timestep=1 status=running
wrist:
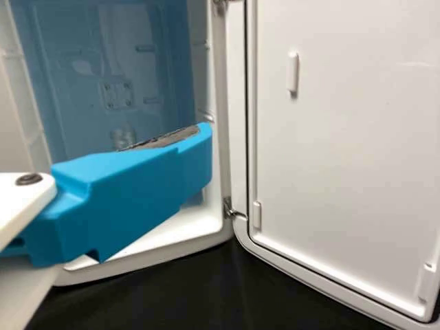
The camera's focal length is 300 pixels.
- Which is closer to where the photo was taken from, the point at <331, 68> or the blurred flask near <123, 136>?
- The point at <331, 68>
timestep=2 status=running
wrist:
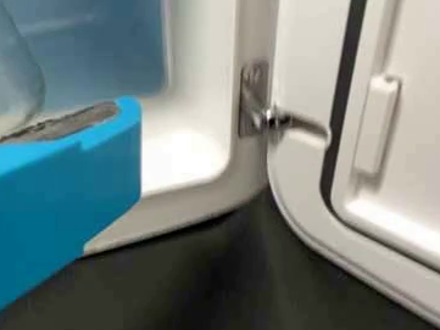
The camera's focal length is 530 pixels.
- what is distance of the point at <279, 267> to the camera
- ~22.6cm
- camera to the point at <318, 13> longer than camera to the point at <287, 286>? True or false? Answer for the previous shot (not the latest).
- False
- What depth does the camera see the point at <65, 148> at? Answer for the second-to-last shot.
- ~50.3cm
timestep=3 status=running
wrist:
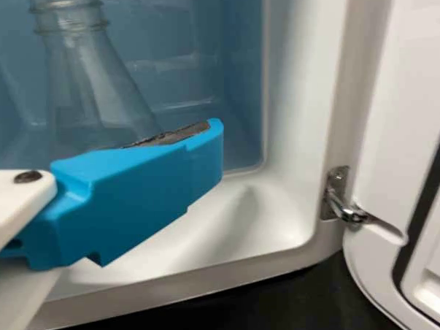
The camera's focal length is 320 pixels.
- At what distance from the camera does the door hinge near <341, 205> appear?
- ~15.8cm
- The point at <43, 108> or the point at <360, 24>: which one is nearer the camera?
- The point at <360, 24>
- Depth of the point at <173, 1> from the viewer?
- ~27.8cm
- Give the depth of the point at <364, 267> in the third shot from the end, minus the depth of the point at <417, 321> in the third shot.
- 14.8cm
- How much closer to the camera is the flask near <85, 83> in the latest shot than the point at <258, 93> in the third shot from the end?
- 15.7cm
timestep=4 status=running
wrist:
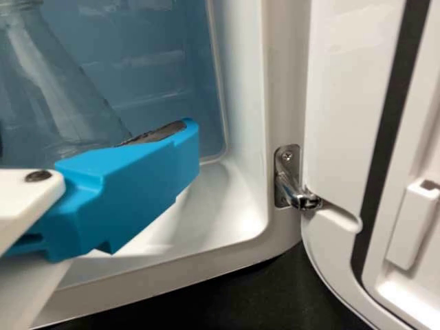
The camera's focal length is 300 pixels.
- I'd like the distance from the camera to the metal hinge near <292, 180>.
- ~13.3cm
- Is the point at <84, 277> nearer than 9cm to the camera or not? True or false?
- False
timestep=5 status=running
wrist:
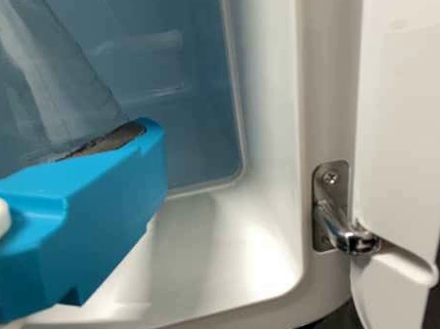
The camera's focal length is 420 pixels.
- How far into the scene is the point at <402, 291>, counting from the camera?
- ~12.1cm
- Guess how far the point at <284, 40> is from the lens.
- ~12.0cm
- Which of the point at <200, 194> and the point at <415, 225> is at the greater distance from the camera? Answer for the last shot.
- The point at <200, 194>
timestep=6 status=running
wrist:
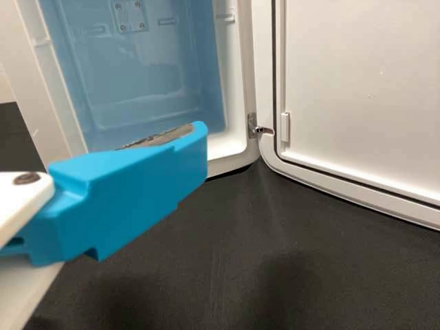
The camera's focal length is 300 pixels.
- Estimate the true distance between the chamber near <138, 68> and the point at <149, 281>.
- ~36.1cm
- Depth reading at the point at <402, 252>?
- ~24.9cm
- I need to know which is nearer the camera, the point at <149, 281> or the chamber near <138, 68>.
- The point at <149, 281>
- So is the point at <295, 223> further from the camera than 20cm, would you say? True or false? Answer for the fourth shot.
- False
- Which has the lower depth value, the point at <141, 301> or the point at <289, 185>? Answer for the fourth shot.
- The point at <289, 185>
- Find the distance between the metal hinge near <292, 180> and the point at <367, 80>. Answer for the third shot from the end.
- ~5.7cm
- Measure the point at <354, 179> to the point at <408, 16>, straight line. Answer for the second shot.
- ~6.0cm
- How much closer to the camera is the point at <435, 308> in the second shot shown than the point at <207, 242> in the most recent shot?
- 9.6cm
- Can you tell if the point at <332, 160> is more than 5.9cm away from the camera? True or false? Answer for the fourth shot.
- True
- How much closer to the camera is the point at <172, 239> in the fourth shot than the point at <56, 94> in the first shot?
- 31.2cm
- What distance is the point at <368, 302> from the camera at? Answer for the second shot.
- ~21.2cm
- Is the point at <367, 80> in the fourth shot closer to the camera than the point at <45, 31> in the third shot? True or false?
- True
